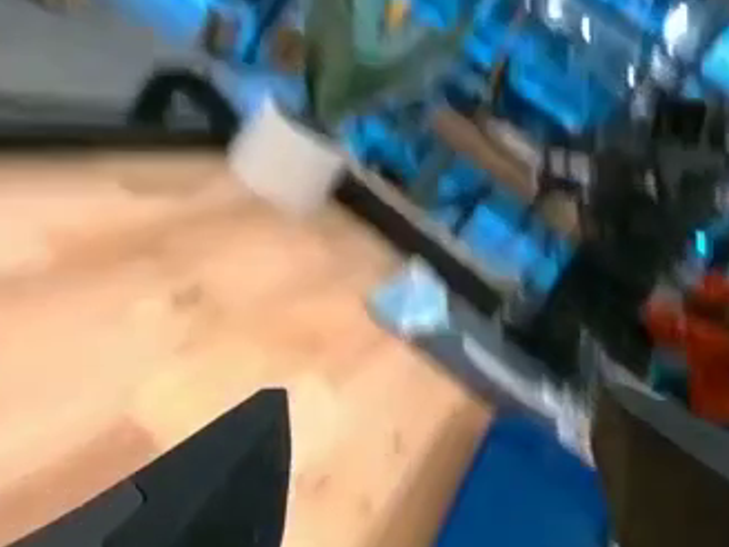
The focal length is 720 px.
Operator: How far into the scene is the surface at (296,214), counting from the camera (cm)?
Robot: 68.2
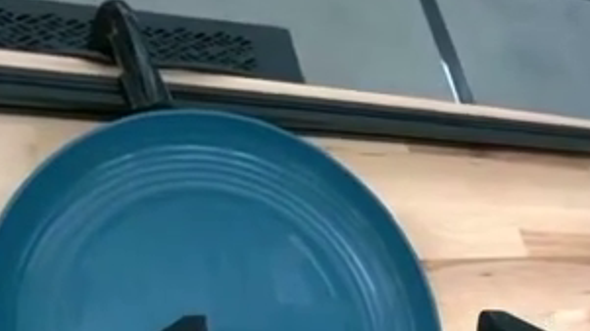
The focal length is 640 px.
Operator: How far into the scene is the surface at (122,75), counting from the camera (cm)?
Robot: 38.3
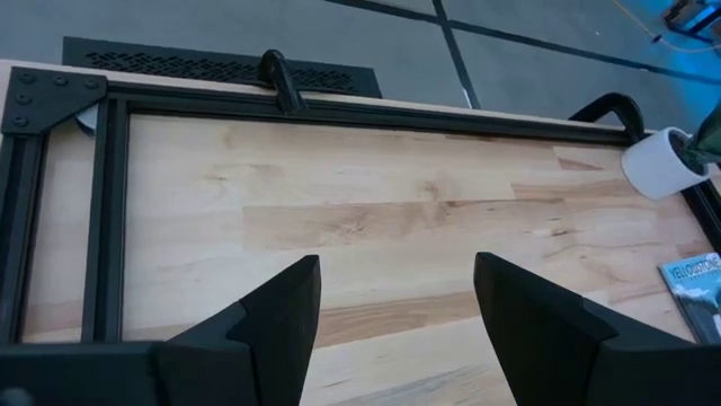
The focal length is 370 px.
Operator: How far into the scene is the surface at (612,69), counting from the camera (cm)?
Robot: 279.5
